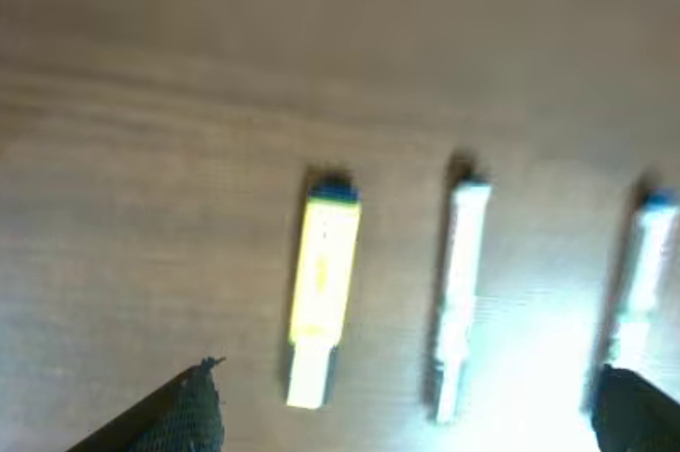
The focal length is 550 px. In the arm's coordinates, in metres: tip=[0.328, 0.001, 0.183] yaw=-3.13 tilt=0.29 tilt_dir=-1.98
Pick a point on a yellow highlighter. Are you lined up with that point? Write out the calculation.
Yellow highlighter: pixel (332, 216)
Going straight down, the gripper lands at: (367, 200)
Gap right in the picture ≈ -0.018 m
Gap up in the picture ≈ -0.006 m
Picture right, in the arm's axes = (cos(yaw), sin(yaw)) = (cos(-3.13), sin(-3.13)) = (-1.000, -0.012)
Picture up, in the arm's axes = (-sin(yaw), cos(yaw)) = (0.012, -1.000)
Move = gap right · picture right + gap up · picture up = -0.018 · (-1.000, -0.012) + (-0.006) · (0.012, -1.000) = (0.018, 0.006) m
New position = tip + move = (0.328, 0.001) + (0.018, 0.006) = (0.346, 0.007) m
Length of the move = √(0.018² + 0.006²) = 0.019 m
Lined up (within 0.02 m)? 0.019 < 0.02, so yes
